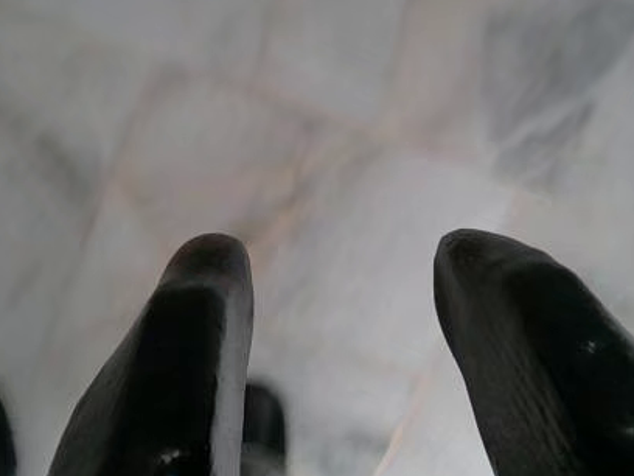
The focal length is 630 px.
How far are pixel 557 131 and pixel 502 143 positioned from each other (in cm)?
6.3

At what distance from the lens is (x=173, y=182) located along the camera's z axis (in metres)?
0.666

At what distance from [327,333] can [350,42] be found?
31.8 cm

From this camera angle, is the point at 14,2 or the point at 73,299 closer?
the point at 73,299

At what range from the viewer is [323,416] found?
655 millimetres

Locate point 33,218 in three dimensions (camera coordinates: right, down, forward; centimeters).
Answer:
(-30.4, -2.0, 65.8)

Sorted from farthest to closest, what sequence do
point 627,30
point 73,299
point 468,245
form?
point 627,30, point 73,299, point 468,245

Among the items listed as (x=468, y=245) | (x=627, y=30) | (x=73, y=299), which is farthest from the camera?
(x=627, y=30)

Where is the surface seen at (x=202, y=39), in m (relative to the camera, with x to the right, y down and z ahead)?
(-0.128, -0.222, 0.692)

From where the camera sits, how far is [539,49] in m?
0.713

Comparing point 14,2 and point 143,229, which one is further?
point 14,2

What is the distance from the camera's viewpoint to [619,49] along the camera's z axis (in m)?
0.730

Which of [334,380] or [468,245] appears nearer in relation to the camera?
[468,245]

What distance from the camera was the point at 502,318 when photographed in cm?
7.6

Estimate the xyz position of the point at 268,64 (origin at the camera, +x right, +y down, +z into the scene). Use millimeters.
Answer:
(-54, -191, 685)

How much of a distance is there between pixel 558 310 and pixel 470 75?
66.8cm

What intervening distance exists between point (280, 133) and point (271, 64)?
0.079 meters

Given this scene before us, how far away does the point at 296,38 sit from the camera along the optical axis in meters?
0.692

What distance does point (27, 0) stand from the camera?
2.454 feet

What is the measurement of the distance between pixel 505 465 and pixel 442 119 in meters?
0.637

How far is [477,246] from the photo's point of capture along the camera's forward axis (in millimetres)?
94

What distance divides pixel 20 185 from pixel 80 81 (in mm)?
135

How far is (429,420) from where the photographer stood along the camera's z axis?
657 millimetres
